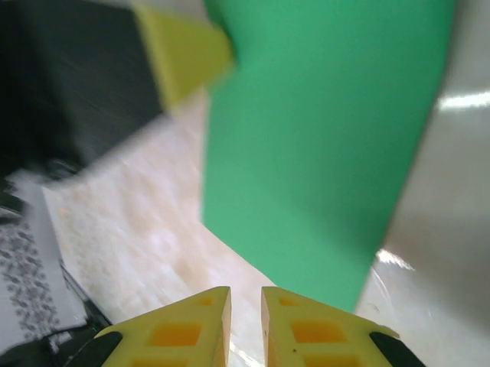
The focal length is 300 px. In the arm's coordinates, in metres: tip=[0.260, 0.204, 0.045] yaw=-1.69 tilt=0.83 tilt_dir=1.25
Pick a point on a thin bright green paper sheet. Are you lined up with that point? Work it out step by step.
Thin bright green paper sheet: at (318, 115)
Going straight down, the gripper lands at: (317, 256)
Gap right in the image ≈ -0.002 m
Gap up in the image ≈ 0.054 m
Image right, in the arm's axes = (cos(yaw), sin(yaw)) = (cos(-1.69), sin(-1.69)) = (-0.119, -0.993)
Image up, in the arm's axes = (-sin(yaw), cos(yaw)) = (0.993, -0.119)
Move = gap right * image right + gap up * image up = -0.002 * (-0.119, -0.993) + 0.054 * (0.993, -0.119) = (0.054, -0.004) m
Goal = tip + move = (0.260, 0.204) + (0.054, -0.004) = (0.314, 0.200) m
Length of the move = sqrt(0.054^2 + (-0.004)^2) = 0.054 m
Lined up (within 0.02 m)? 0.054 >= 0.02, so no
